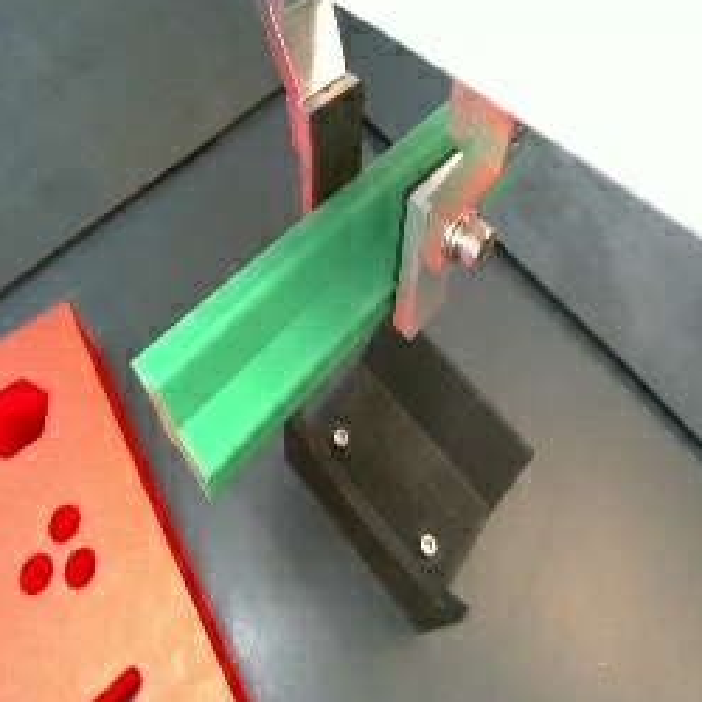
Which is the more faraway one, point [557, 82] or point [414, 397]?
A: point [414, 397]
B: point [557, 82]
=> A
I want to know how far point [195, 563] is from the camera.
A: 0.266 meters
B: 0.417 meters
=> A
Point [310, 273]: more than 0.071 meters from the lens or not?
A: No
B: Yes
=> B
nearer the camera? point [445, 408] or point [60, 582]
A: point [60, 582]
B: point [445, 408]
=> A
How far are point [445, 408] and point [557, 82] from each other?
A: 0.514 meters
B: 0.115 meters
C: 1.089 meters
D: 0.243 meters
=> D
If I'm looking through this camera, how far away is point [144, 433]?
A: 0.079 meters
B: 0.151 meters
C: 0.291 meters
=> C
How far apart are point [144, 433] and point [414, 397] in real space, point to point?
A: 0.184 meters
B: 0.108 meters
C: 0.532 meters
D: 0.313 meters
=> A
